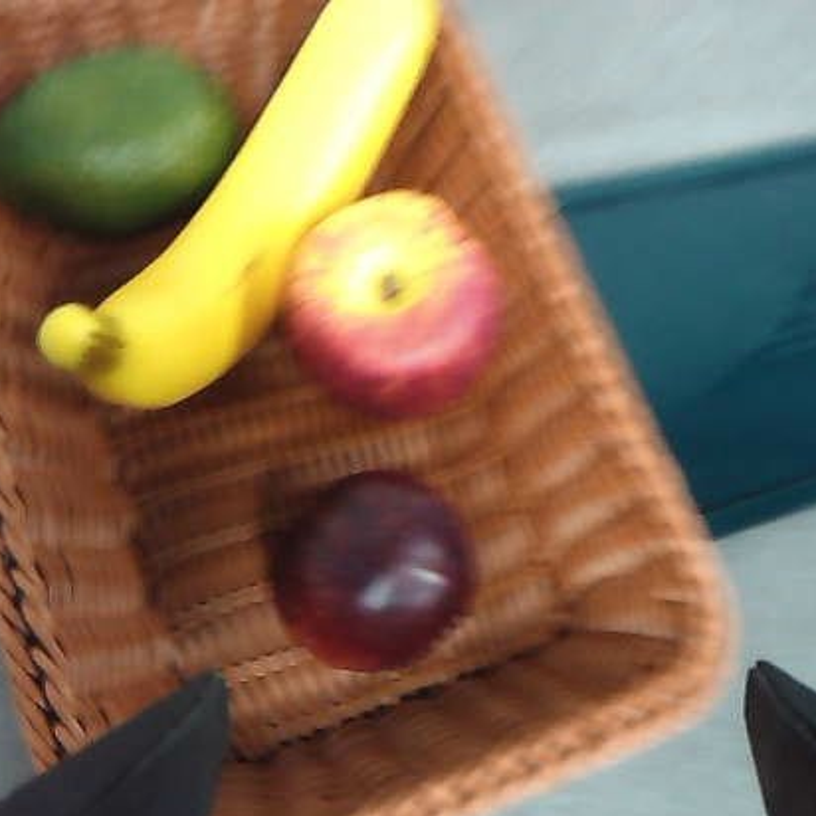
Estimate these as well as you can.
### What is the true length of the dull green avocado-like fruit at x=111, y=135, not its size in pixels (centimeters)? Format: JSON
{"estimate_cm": 8.1}

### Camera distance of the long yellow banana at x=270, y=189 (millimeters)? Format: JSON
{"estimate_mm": 296}

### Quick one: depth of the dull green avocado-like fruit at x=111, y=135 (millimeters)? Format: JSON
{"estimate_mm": 287}

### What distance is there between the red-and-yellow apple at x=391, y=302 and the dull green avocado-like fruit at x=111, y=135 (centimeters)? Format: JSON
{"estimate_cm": 10.6}

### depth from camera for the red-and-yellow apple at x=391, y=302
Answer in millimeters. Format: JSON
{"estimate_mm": 274}

